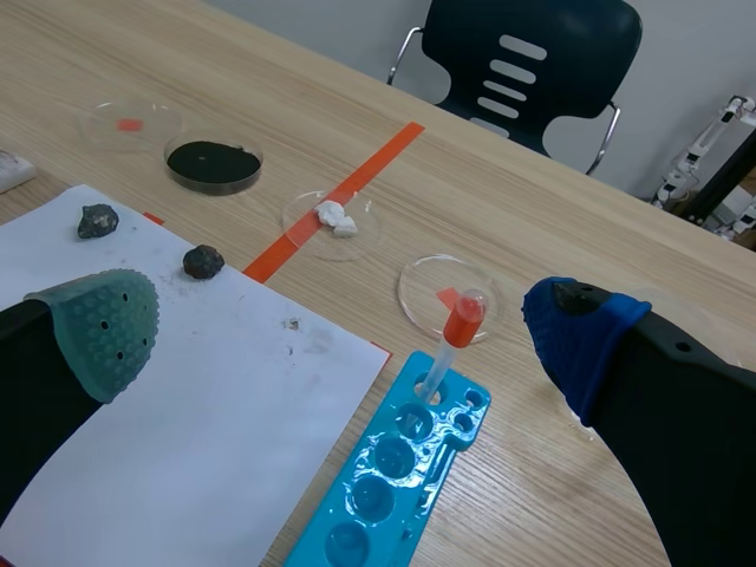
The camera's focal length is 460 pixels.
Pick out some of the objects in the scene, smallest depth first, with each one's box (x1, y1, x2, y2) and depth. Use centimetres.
1. blue test tube rack: [285, 352, 490, 567]; 23.9 cm
2. white paper sheet: [0, 185, 386, 567]; 29.5 cm
3. dark rock: [183, 245, 224, 280]; 33.7 cm
4. dark rock: [78, 204, 119, 239]; 34.1 cm
5. white plastic object: [0, 150, 37, 194]; 35.8 cm
6. clear petri dish: [397, 254, 504, 344]; 38.7 cm
7. clear petri dish: [281, 191, 382, 261]; 39.6 cm
8. white chalk piece: [333, 216, 358, 237]; 40.2 cm
9. white chalk piece: [314, 201, 345, 227]; 40.6 cm
10. clear petri dish: [163, 129, 263, 196]; 42.9 cm
11. clear petri dish: [77, 97, 183, 152]; 44.3 cm
12. black chair: [387, 0, 641, 175]; 104.2 cm
13. white plastic object: [652, 96, 756, 208]; 164.0 cm

